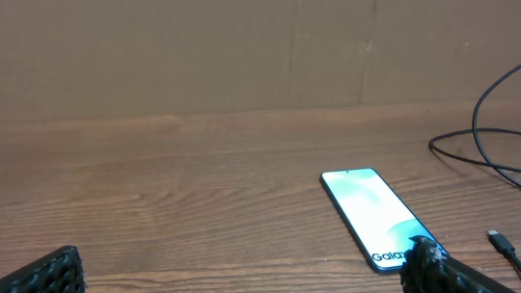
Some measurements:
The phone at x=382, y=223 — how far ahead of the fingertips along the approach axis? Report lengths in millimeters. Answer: 195 millimeters
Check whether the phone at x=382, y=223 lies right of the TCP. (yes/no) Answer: Yes
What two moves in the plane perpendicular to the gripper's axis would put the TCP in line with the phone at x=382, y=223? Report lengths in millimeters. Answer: 158 millimeters right, then 142 millimeters down
